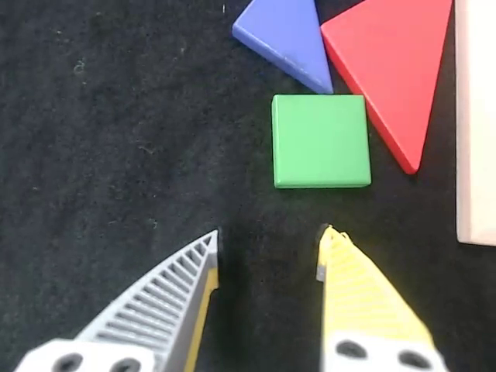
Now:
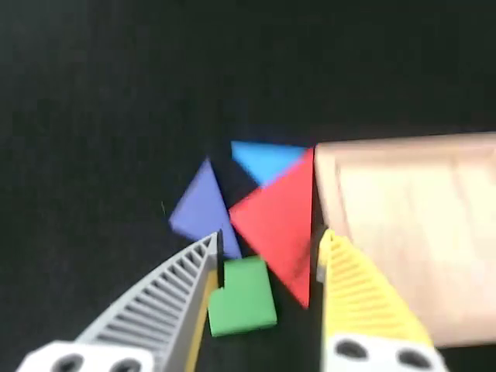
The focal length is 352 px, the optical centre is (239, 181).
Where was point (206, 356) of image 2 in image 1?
[263, 214]
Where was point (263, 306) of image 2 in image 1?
[354, 162]
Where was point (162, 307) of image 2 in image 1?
on the gripper
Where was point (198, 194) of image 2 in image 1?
out of view
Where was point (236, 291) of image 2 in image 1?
[319, 136]
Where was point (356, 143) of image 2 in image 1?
out of view
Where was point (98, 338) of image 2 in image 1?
on the gripper
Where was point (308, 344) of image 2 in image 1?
[403, 223]
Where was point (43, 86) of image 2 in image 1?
out of view
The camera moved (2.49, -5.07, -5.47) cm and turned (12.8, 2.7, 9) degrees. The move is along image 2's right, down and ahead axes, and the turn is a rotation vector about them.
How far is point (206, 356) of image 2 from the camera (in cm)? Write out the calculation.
In image 1: (263, 214)
Lens distortion: small
With the camera's turn undone = (263, 214) rotated by (-12.8, -2.7, -9) degrees = (259, 293)
Disparity in y = 293 - 356 = -63 px
Pixels from centre = 293 - 181 = 112 px
Depth = (focal length * move down - pixels from centre * move ahead) / disparity = (352 * (-5.07) - 112 * (-5.47)) / (-63) = (-1784.64 - (-612.64)) / (-63) = -1172 / (-63) = 18.6 cm
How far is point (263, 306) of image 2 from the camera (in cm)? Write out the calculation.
In image 1: (354, 162)
Lens distortion: small
With the camera's turn undone = (354, 162) rotated by (-12.8, -2.7, -9) degrees = (339, 224)
Disparity in y = 224 - 306 = -82 px
Pixels from centre = 224 - 181 = 43 px
Depth = (focal length * move down - pixels from centre * move ahead) / disparity = (352 * (-5.07) - 43 * (-5.47)) / (-82) = (-1784.64 - (-235.21)) / (-82) = -1549.43 / (-82) = 18.9 cm
